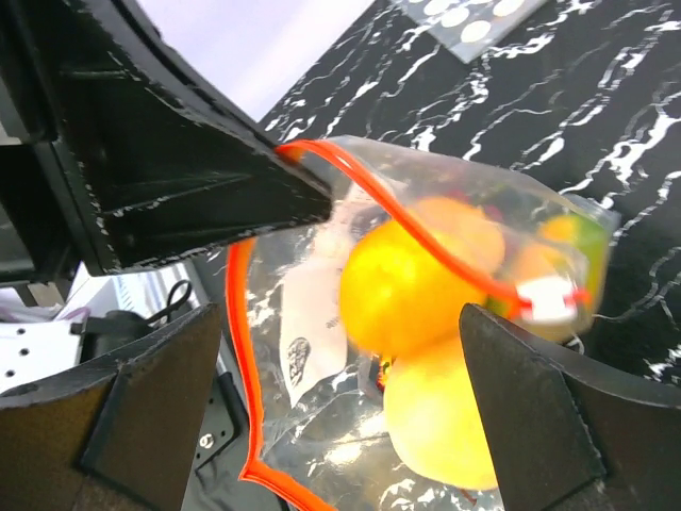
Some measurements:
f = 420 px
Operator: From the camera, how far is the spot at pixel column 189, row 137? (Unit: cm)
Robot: 12.6 centimeters
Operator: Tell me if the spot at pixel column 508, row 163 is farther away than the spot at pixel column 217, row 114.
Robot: Yes
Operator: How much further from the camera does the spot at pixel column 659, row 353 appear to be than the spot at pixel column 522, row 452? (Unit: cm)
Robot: 18.7 centimeters
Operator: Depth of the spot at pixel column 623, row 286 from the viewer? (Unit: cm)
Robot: 30.9 centimeters
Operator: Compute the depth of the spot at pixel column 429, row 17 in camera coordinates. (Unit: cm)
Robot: 49.6 centimeters
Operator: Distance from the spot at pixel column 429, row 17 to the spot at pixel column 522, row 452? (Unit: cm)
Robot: 52.4 centimeters
